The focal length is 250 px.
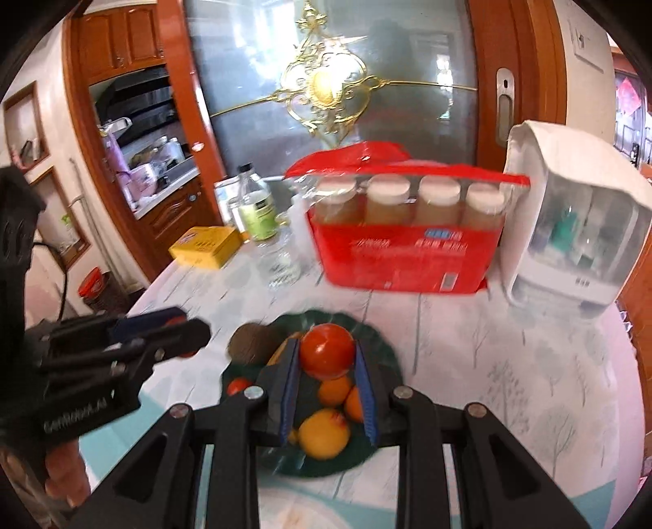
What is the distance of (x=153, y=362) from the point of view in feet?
0.313

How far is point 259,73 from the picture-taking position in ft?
1.270

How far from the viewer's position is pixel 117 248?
3.619 ft

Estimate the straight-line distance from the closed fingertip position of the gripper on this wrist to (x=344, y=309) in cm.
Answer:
27.7

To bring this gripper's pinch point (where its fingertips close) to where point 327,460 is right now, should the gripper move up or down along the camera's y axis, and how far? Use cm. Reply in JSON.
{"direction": "down", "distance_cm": 16.7}

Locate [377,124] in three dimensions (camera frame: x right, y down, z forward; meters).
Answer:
(0.099, -0.307, 0.414)

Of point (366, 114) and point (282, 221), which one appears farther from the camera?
point (282, 221)

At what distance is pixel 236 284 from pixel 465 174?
0.450 metres

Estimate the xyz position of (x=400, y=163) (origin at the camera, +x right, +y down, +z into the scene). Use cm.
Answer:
(9.0, -14.3, 27.2)

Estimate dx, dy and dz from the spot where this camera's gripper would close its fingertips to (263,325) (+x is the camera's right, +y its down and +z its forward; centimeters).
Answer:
(-8.8, 2.5, 19.6)

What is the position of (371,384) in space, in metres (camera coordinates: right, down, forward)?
(0.016, 0.039, 0.085)

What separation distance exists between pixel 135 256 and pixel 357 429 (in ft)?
4.469

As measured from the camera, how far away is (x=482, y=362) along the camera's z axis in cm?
28.9

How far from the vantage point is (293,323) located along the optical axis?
369 mm

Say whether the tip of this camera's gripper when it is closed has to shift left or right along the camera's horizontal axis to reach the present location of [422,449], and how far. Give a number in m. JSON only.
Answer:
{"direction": "right", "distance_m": 0.025}

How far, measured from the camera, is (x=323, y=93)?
0.392 metres

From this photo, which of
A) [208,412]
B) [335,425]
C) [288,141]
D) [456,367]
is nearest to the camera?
[208,412]

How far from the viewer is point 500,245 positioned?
39.8 centimetres

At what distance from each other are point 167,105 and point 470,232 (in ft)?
7.629

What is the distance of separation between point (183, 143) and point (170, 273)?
179.1 cm

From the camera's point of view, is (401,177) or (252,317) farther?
(252,317)

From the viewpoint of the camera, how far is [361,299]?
16.31 inches

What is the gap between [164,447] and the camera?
0.165ft

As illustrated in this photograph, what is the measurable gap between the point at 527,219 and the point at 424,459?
349 millimetres

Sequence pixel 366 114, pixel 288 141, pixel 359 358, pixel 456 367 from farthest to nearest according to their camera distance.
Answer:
1. pixel 288 141
2. pixel 366 114
3. pixel 456 367
4. pixel 359 358

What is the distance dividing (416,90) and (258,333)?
49.5 cm
